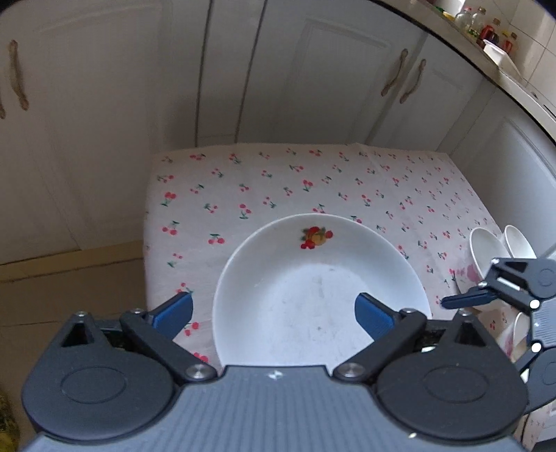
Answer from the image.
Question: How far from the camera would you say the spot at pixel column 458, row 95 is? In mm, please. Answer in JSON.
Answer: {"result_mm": 579}

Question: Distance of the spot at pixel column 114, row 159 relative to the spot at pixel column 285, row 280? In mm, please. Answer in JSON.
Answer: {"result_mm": 448}

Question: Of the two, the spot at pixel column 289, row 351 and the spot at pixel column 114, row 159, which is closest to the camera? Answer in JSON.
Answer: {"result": "spot at pixel column 289, row 351"}

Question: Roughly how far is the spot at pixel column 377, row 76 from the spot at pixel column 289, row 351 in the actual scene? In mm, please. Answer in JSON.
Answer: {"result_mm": 588}

